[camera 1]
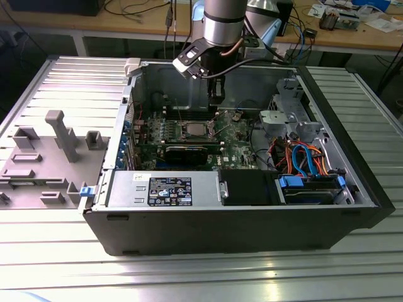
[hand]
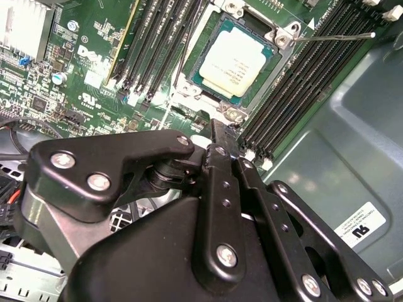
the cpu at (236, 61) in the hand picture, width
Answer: 4.4 cm
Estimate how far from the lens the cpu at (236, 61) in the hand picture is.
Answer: 19.5 cm
